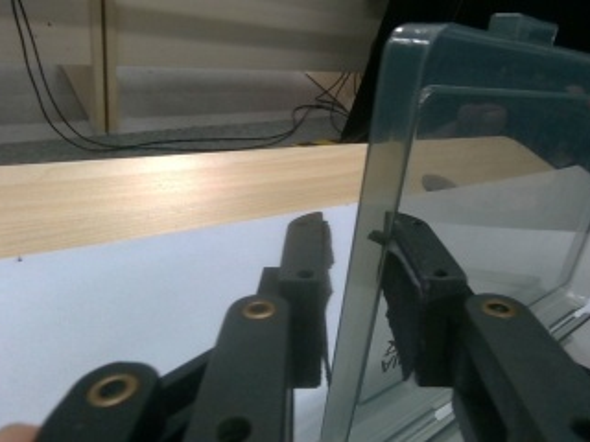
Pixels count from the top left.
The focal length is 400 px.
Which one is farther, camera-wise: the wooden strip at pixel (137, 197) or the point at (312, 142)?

the point at (312, 142)

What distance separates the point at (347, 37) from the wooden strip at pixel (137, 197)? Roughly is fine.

1.6 m

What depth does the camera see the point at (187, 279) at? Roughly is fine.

0.2 m

